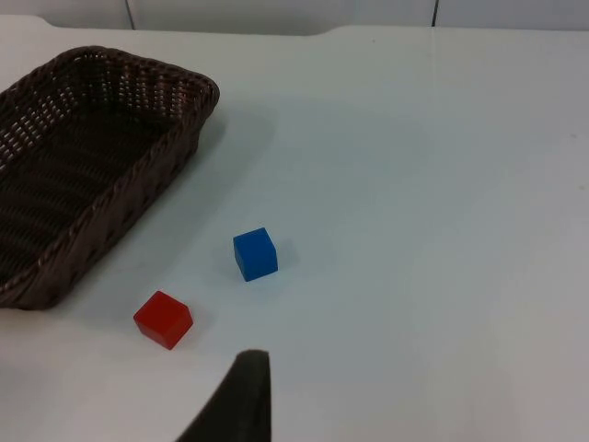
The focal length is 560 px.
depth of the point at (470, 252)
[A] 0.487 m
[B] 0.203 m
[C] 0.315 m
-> A
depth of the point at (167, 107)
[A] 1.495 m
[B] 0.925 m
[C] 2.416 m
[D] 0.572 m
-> D
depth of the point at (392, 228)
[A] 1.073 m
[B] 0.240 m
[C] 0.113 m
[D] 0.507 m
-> D
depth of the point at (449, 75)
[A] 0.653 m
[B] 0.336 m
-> A
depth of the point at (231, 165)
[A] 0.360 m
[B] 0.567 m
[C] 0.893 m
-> B
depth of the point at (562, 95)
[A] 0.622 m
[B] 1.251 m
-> A
